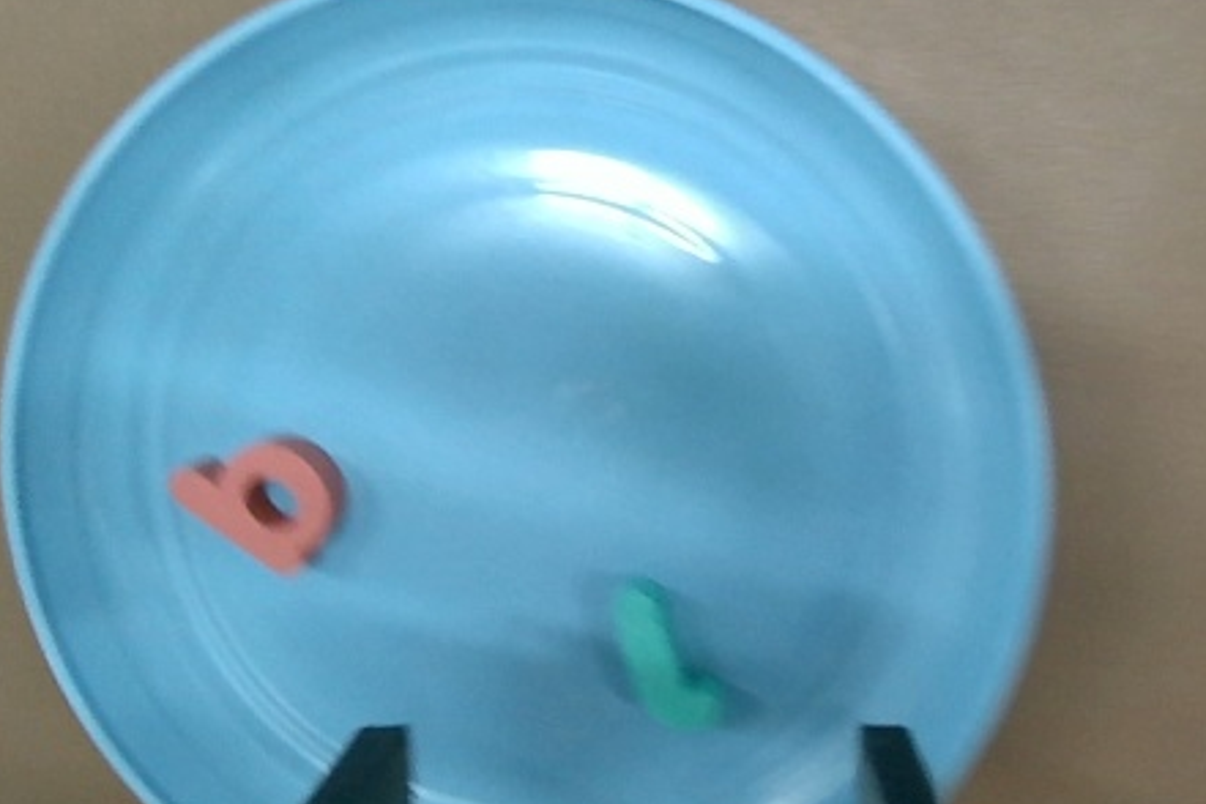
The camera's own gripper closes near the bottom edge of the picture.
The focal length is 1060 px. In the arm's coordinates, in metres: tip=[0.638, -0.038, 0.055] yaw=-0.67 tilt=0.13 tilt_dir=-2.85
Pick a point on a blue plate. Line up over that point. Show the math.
Blue plate: at (526, 250)
Spot straight below the gripper: (669, 625)
Error right in the image ≈ -0.027 m
Error up in the image ≈ 0.076 m
Image right, in the arm's axes = (cos(yaw), sin(yaw)) = (cos(-0.67), sin(-0.67)) = (0.784, -0.621)
Image up, in the arm's axes = (-sin(yaw), cos(yaw)) = (0.621, 0.784)
Move = error right * image right + error up * image up = -0.027 * (0.784, -0.621) + 0.076 * (0.621, 0.784) = (0.026, 0.076) m
New position = tip + move = (0.638, -0.038) + (0.026, 0.076) = (0.664, 0.038) m
Length of the move = sqrt(0.026^2 + 0.076^2) = 0.080 m
Lined up already (within 0.02 m)? 0.080 >= 0.02, so no
